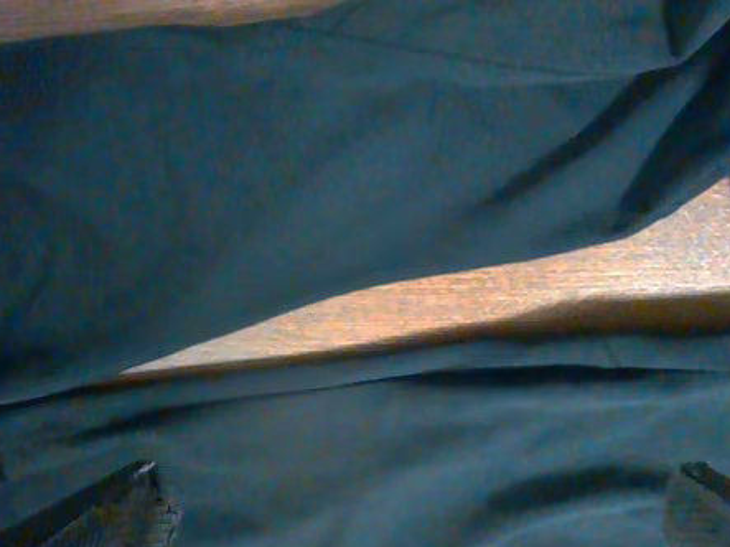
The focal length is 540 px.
**Question:** Splitting the image down the middle and listing items per half, on which half's list, left or right, does the black cloth located at (167,182) appear?
**Answer:** left

**Question:** If you cut the photo in half but wanted to keep the part of the black cloth located at (167,182), which half would you throw away, right or left?
**Answer:** right

